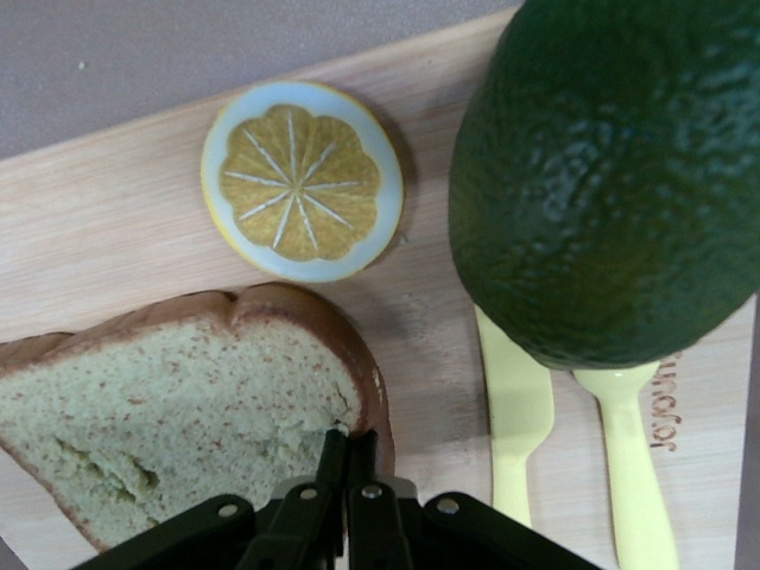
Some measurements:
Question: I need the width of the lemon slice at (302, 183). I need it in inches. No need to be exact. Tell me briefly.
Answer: About 2 inches.

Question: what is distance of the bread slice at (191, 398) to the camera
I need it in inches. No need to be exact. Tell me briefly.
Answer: Somewhere near 6 inches.

